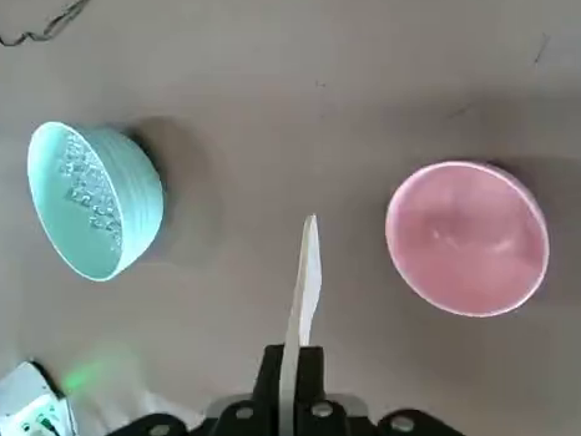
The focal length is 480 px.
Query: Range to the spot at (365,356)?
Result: 0.517m
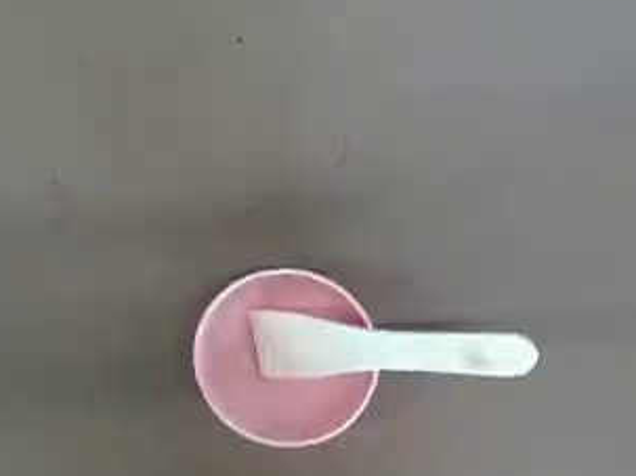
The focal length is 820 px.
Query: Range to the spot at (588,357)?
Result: 0.564m
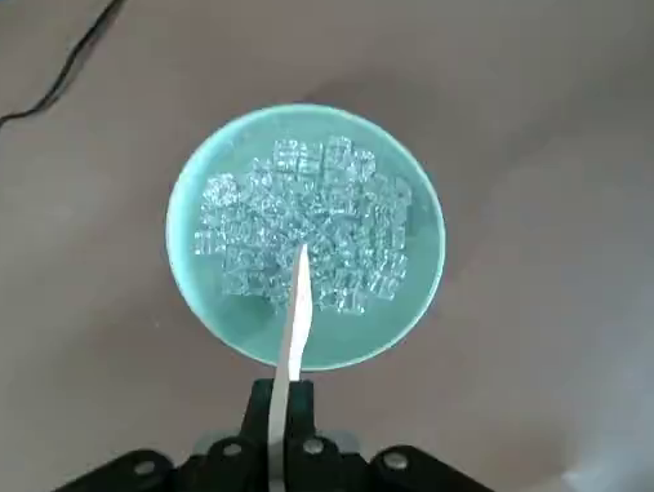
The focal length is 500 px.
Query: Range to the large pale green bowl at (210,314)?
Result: 0.386m
